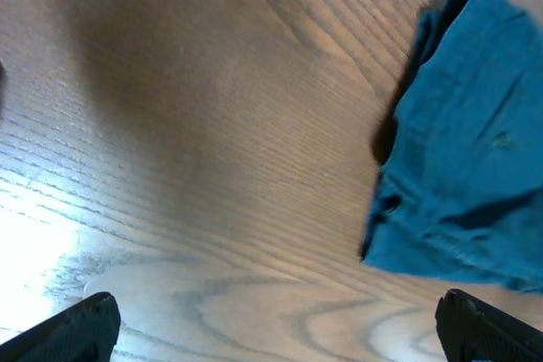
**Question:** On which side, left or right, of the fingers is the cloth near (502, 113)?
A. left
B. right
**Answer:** B. right

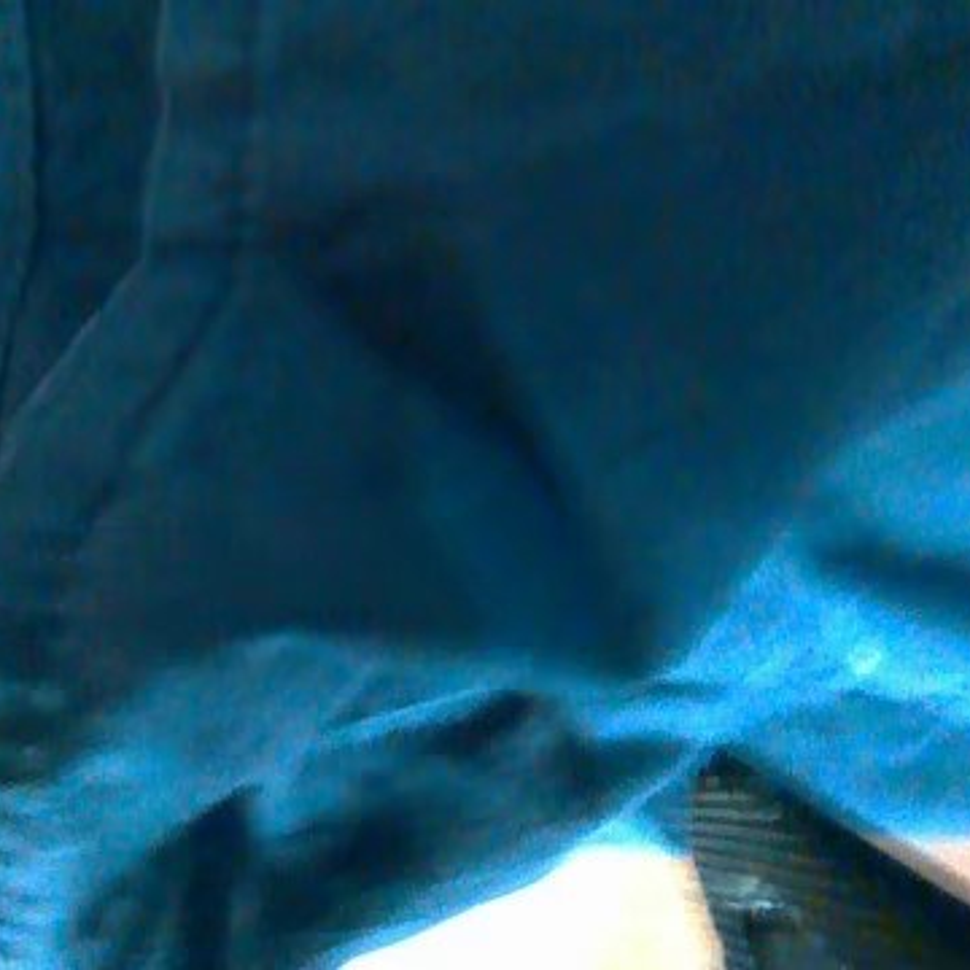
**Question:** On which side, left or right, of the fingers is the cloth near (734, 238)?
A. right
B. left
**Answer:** A. right

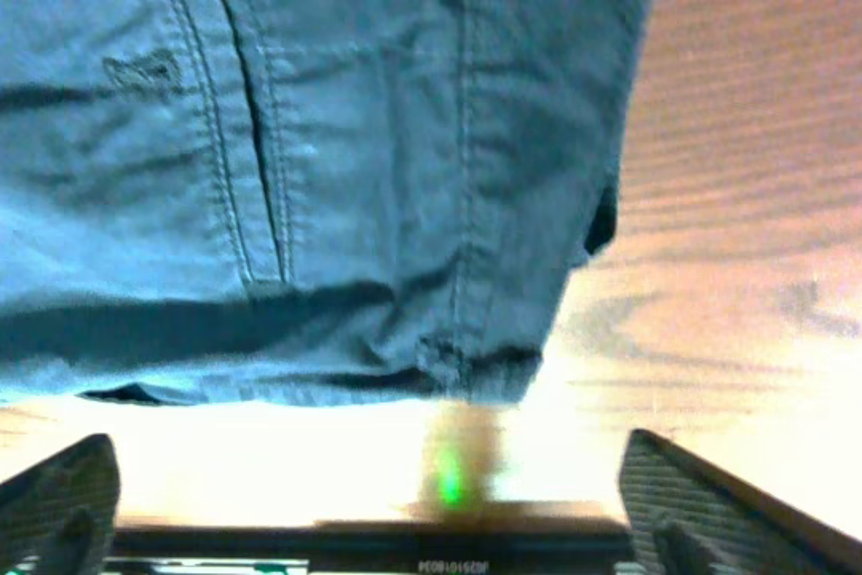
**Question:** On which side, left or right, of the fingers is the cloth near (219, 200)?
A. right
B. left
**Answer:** B. left

